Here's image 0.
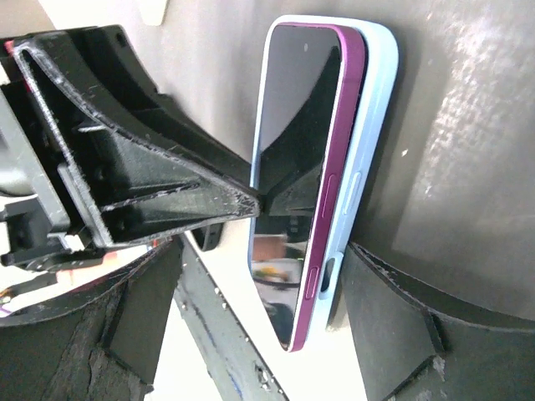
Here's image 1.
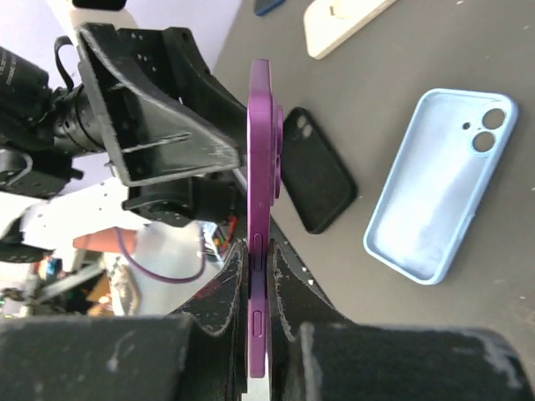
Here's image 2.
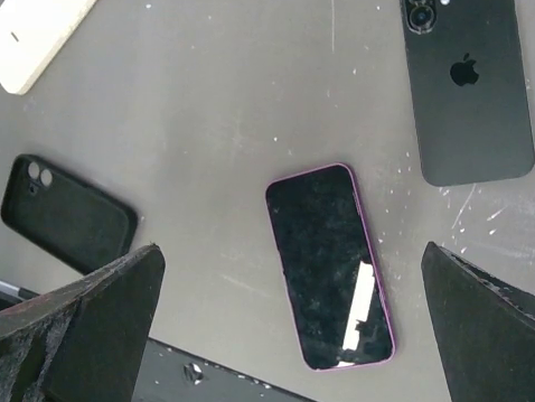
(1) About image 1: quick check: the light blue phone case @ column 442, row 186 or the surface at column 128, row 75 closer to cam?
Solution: the surface at column 128, row 75
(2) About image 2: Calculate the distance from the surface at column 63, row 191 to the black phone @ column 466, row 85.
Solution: 14.2 inches
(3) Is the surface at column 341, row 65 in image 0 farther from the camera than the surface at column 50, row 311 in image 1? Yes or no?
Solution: no
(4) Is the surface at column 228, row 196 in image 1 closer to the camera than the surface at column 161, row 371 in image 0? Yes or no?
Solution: yes
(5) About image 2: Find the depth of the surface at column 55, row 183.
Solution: 16.9 inches
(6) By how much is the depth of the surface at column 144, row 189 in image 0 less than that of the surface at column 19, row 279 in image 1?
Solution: 103.4 inches
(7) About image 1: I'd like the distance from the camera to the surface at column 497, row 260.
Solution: 9.4 inches
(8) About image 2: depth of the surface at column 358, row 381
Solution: 12.7 inches
